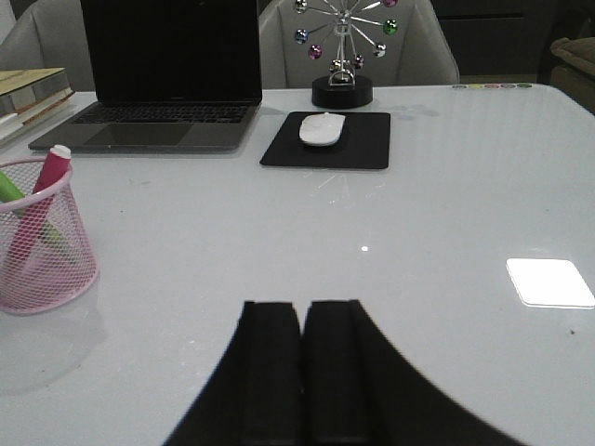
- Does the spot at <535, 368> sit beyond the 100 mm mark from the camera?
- yes
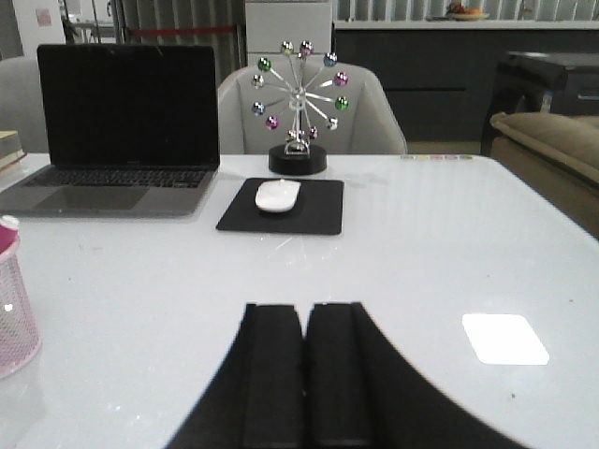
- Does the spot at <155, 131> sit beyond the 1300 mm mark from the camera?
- no
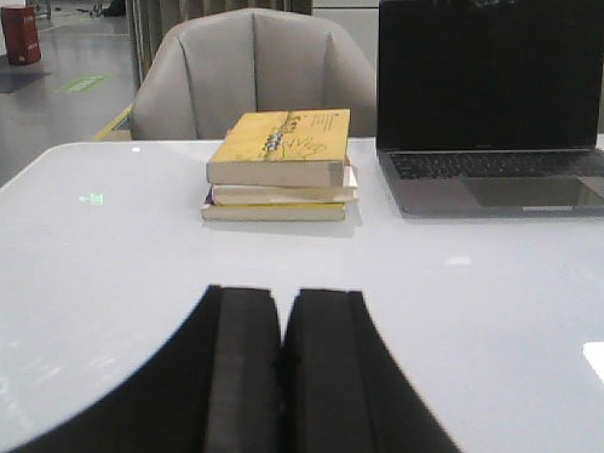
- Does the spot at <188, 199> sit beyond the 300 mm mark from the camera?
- yes
